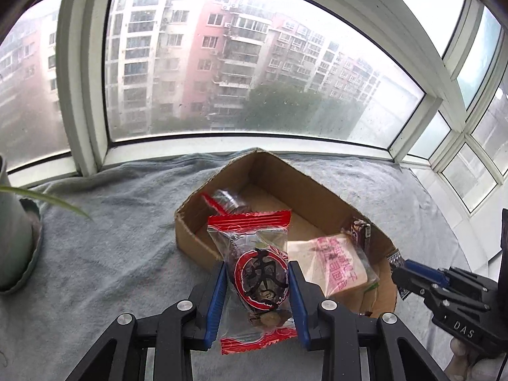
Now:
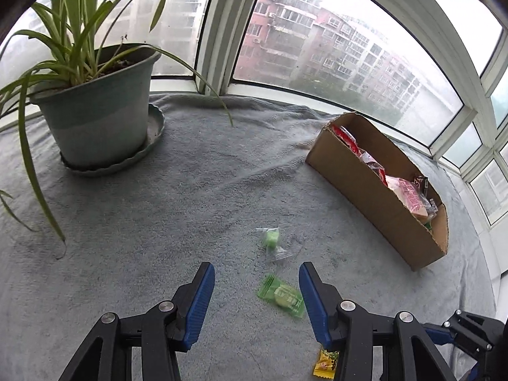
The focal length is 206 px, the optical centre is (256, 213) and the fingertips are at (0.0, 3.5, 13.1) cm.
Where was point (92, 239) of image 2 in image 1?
[19, 350]
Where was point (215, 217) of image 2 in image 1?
[81, 338]
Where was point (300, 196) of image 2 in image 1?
[162, 304]
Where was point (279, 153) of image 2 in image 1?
[145, 244]
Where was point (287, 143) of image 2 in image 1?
[158, 224]
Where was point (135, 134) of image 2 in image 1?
[20, 246]
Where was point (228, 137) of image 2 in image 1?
[94, 234]
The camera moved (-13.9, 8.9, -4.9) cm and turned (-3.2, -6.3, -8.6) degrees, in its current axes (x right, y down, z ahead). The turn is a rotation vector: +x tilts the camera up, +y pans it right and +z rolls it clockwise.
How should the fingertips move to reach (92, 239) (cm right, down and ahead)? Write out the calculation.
Match in image 1: (19, 350)
Lens distortion: too large to triangulate
Depth ≈ 14.3 cm
Right of the camera ≈ -15.0 cm
Down from the camera ≈ 2.3 cm
Offset = (right, down, depth) - fingertips = (-15.0, 2.3, 14.3) - (0.0, 3.5, 13.1) = (-15.0, -1.2, 1.2) cm
Would closing now pinch that exact spot? no
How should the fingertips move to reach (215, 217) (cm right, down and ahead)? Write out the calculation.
Match in image 1: (81, 338)
Lens distortion: too large to triangulate
Depth ≈ 19.3 cm
Right of the camera = (x - centre x) * depth / focal length = (215 - 256) * 19.3 / 206 = -3.8 cm
Down from the camera = (y - centre y) * depth / focal length = (217 - 213) * 19.3 / 206 = 0.4 cm
Offset = (right, down, depth) - fingertips = (-3.8, 0.4, 19.3) - (0.0, 3.5, 13.1) = (-3.8, -3.1, 6.2) cm
Would closing now pinch that exact spot? no
